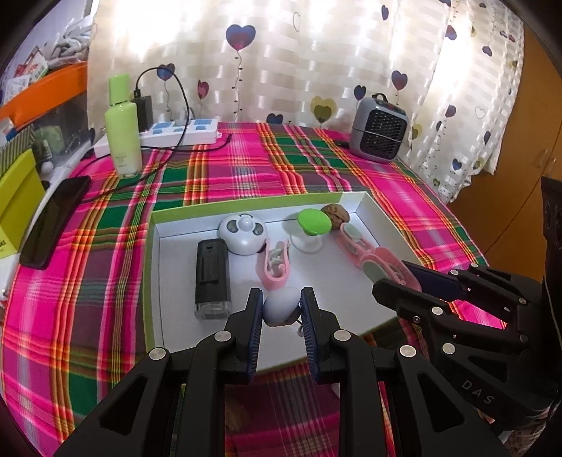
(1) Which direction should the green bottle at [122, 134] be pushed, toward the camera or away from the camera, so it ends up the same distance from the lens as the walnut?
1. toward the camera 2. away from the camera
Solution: 1
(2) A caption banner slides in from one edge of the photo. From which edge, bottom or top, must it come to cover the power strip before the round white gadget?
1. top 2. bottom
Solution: 1
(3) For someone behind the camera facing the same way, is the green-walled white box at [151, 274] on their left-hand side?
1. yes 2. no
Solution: 1
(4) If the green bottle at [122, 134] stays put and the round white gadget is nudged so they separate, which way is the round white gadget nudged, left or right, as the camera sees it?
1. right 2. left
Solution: 1
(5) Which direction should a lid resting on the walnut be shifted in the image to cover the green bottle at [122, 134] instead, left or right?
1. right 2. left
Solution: 2
